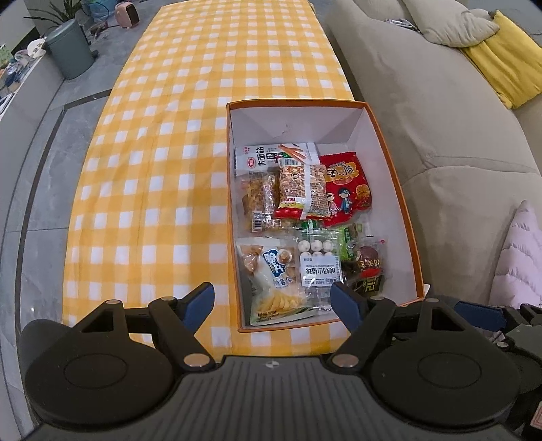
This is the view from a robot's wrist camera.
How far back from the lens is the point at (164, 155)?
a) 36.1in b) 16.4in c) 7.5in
b

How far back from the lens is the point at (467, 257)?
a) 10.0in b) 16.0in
b

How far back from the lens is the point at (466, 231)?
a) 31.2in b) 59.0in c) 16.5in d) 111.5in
c

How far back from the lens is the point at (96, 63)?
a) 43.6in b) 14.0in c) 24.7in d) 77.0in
a

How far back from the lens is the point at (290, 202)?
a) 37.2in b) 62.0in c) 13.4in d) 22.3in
c

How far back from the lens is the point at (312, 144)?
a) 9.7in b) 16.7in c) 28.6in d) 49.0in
b

